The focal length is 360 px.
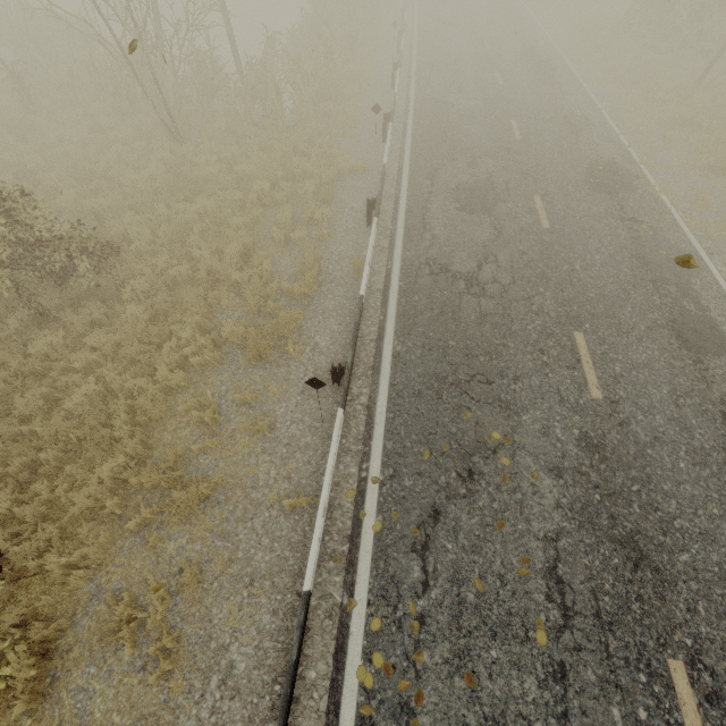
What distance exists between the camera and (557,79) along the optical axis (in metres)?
15.6

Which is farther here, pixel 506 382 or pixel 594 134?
pixel 594 134

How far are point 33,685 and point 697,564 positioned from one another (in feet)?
26.9

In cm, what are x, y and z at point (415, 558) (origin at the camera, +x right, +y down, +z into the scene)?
(70, 260, 483)

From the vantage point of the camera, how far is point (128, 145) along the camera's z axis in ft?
39.9

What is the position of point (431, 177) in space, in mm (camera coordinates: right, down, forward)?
(2029, -5485, 10734)

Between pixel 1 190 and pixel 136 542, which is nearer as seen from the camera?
pixel 136 542

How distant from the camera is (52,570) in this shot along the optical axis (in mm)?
4836

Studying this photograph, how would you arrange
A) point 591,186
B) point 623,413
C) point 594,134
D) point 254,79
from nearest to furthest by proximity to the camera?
point 623,413
point 591,186
point 594,134
point 254,79

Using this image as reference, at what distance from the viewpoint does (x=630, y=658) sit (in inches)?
164

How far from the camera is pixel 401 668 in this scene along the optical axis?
418 centimetres

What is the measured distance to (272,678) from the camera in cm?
427

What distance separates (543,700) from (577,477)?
2740 mm

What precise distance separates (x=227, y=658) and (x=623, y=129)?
18.4 m

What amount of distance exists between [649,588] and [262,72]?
18.3 m

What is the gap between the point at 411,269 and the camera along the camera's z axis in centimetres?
834

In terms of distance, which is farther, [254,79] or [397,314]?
[254,79]

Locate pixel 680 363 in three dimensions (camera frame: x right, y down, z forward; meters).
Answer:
(5.81, 0.01, 6.66)

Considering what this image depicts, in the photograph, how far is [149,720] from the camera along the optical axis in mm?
4066

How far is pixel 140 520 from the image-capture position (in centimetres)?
518

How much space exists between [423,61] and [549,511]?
20.3m

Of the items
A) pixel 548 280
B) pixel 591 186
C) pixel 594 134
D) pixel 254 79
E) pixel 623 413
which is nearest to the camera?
pixel 623 413

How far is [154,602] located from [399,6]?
3441 cm
